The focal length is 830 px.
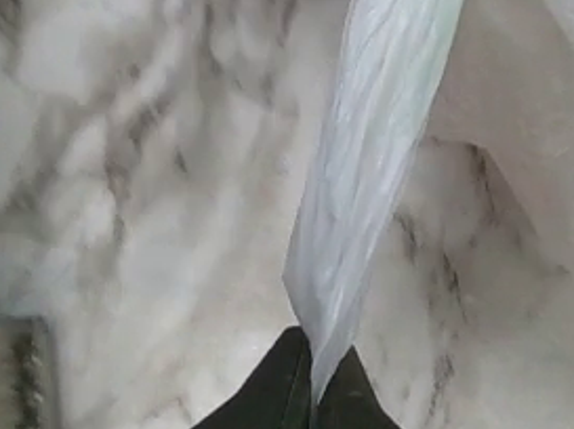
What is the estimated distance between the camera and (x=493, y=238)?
0.931 feet

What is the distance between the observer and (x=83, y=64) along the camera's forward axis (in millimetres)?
302

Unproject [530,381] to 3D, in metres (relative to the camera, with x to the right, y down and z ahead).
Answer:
(0.085, 0.059, 0.280)

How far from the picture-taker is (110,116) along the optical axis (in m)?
0.300

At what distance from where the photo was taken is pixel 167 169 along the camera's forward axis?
297mm

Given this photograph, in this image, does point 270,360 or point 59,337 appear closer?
point 270,360

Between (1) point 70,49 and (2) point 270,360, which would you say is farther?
(1) point 70,49

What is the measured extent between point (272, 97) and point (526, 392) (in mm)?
137

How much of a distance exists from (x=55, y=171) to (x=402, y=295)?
0.431 feet

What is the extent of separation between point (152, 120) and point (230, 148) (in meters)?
0.030

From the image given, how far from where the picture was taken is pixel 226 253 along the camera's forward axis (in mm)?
294

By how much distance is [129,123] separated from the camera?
0.299 m

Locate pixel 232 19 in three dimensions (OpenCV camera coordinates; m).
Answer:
(-0.019, -0.068, 0.297)

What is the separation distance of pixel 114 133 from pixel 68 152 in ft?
0.059

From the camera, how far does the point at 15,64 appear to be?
1.000 feet

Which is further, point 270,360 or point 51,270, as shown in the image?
point 51,270

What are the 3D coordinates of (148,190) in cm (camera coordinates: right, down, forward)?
(-4.9, -0.8, 29.8)

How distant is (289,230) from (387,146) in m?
0.173

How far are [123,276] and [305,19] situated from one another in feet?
0.366

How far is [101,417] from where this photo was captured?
0.297m

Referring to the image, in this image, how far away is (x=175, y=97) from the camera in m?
0.298
